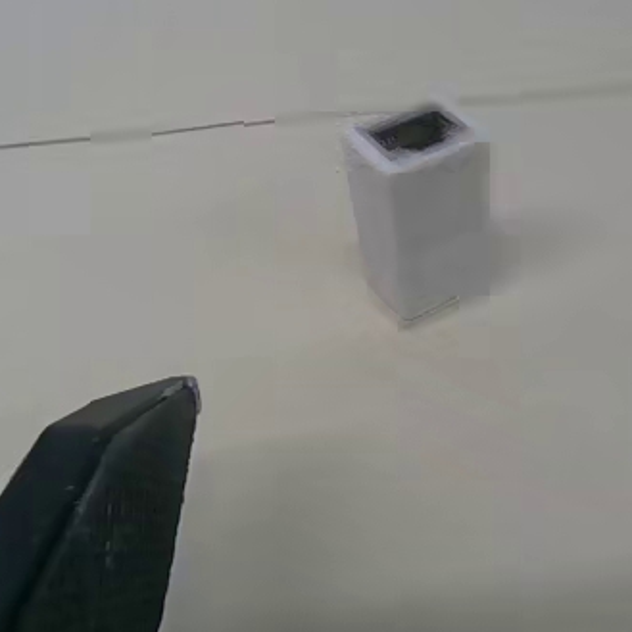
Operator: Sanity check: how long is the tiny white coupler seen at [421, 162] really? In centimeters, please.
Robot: Roughly 3.7 centimetres.
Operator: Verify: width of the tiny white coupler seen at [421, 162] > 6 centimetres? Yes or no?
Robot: No.
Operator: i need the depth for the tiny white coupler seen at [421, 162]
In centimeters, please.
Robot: Roughly 12.4 centimetres.
